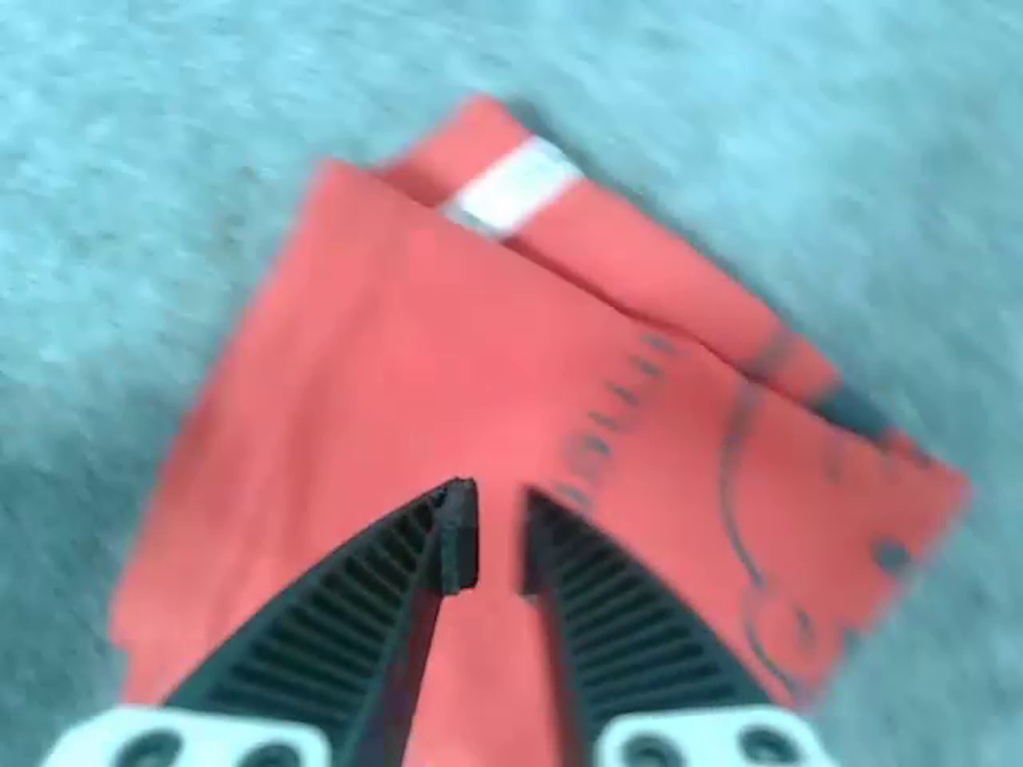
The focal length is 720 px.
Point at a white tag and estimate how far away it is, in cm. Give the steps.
Position in the image: (528, 179)
Edge pixels: (467, 227), (560, 152)
Span in pixels = sqrt((560 - 467)^2 + (227 - 152)^2) = 119 px
True span: about 3.0 cm
Distance = focal length * true span / span in pixels = 720 * 3.0 / 119 = 18.2 cm
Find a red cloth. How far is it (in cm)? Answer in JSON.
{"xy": [581, 358], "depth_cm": 18.7}
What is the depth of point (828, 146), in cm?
18.5
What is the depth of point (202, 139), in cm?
17.9
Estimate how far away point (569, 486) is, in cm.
19.2
